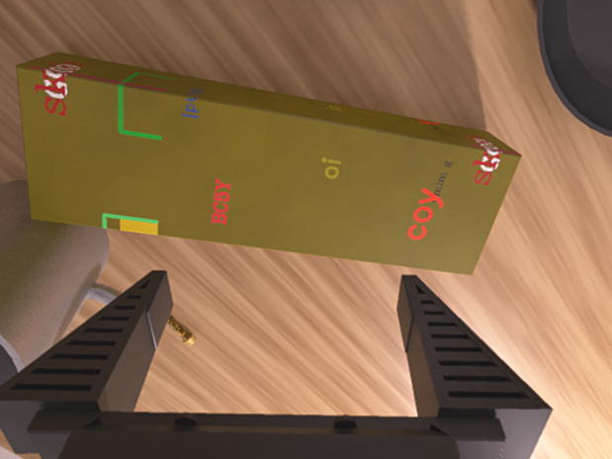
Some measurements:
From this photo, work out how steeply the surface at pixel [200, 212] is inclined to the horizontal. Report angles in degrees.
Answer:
0
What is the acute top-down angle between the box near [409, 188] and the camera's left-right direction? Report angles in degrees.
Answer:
11
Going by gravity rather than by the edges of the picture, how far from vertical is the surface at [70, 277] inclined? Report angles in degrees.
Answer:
0
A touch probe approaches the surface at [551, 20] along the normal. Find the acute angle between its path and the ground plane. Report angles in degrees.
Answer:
55
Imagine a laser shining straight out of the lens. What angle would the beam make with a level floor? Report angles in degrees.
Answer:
62
